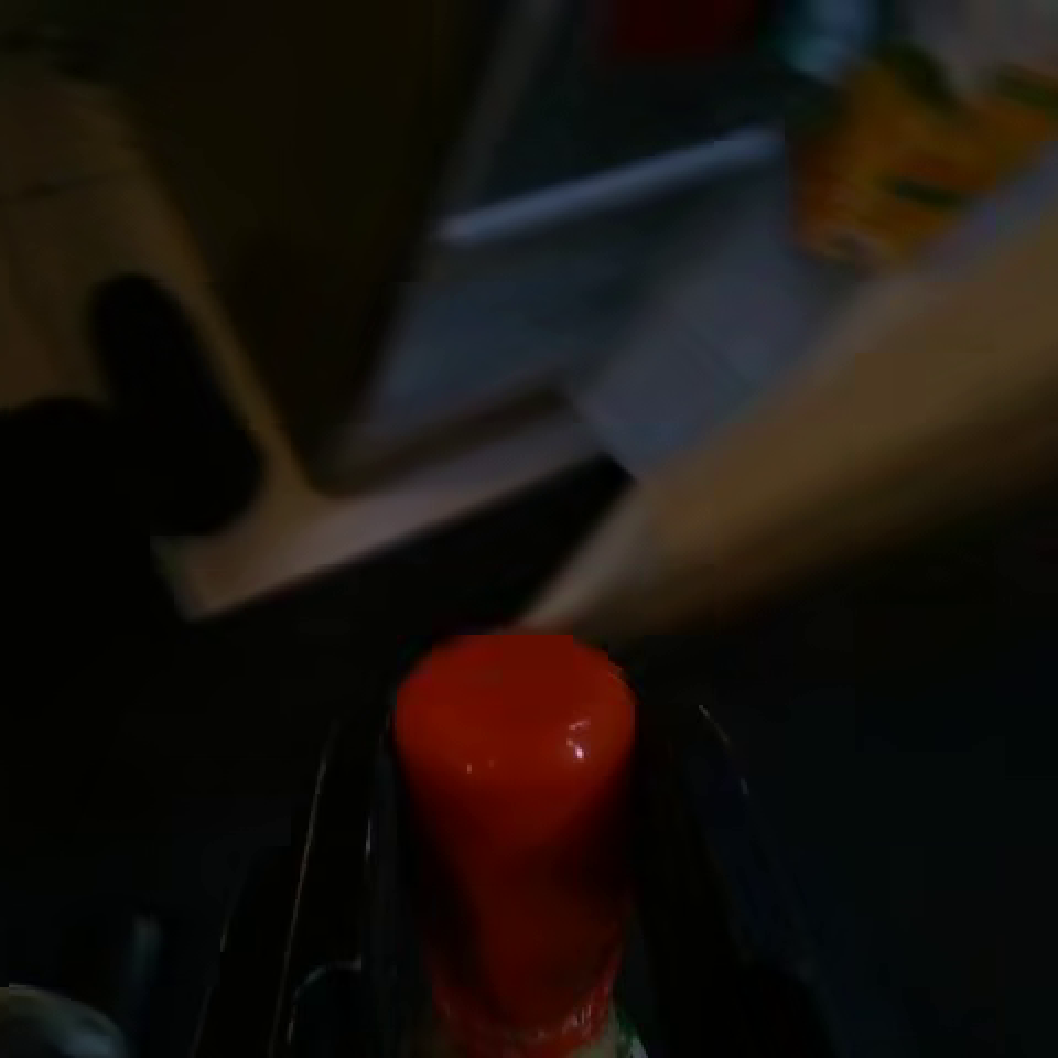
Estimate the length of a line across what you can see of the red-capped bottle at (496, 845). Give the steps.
Actual size ≈ 2.0 cm
Endpoints: (419, 845), (624, 845)
Apparent size = 624 − 419 = 205 px
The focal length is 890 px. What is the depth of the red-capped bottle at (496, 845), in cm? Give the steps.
Distance from the camera = focal length × actual size / apparent size = 890 × 2.0 / 205 = 8.7 cm
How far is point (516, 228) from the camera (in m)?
0.456
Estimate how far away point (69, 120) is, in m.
0.782
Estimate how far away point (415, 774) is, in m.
0.085
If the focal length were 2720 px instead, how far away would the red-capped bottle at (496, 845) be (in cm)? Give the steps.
Distance from the camera = focal length × actual size / apparent size = 2720 × 2.0 / 205 = 26.5 cm
